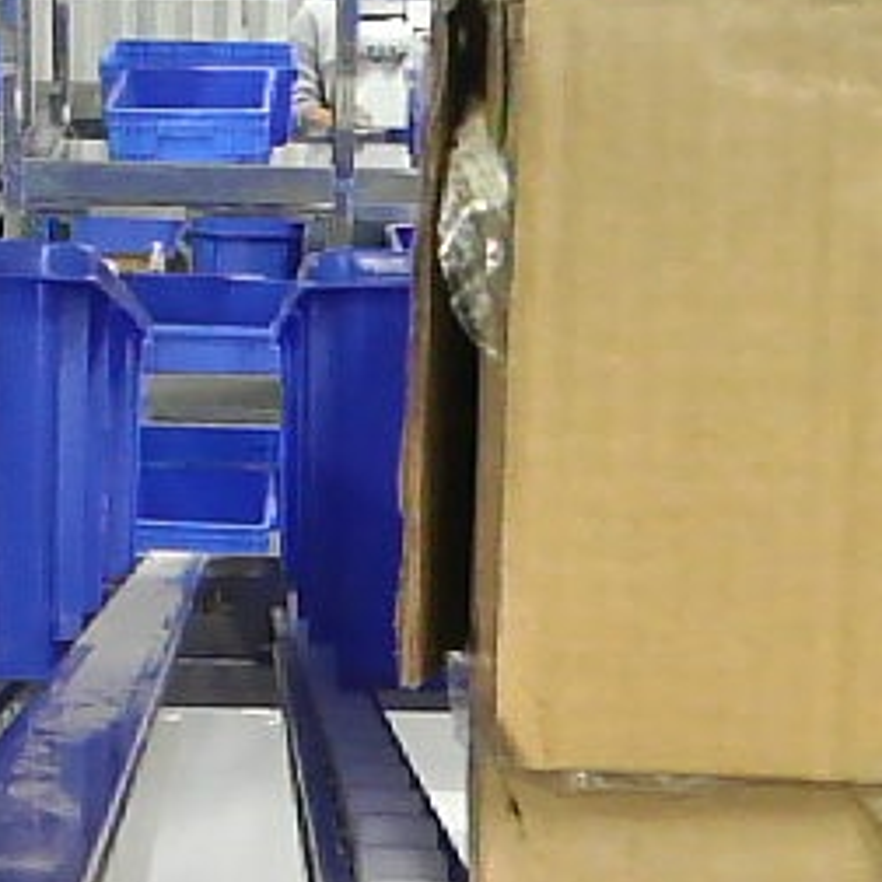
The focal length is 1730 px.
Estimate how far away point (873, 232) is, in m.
0.326
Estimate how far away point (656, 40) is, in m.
0.328
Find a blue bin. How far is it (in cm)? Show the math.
Position in the image: (341, 330)
Edge pixels: (330, 650), (347, 252)
Size in pixels = √((347 − 330)² + (650 − 252)²) = 398 px
Real size ≈ 15.6 cm
Distance = focal length × real size / size in pixels = 1730 × 15.6 / 398 = 67.8 cm
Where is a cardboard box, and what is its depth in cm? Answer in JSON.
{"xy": [869, 516], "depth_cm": 33.2}
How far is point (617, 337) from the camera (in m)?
0.334
